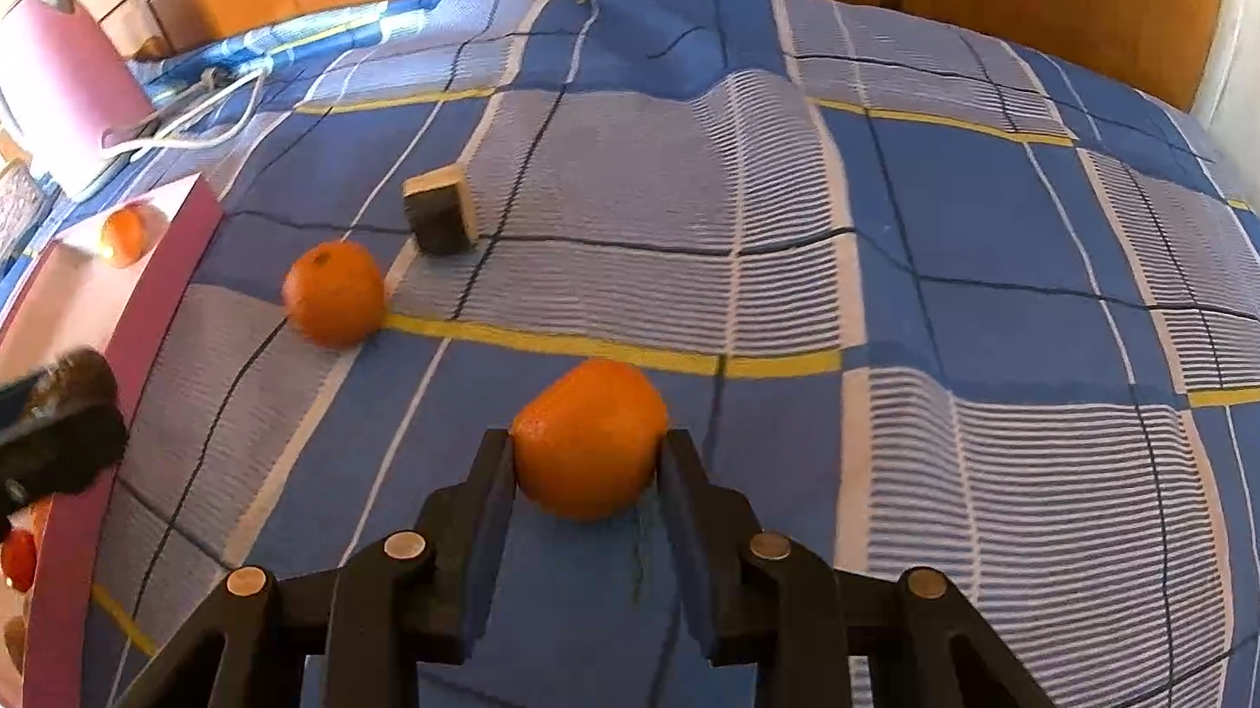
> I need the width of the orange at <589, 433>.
3.9 cm.
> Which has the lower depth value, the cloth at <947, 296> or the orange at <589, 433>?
The orange.
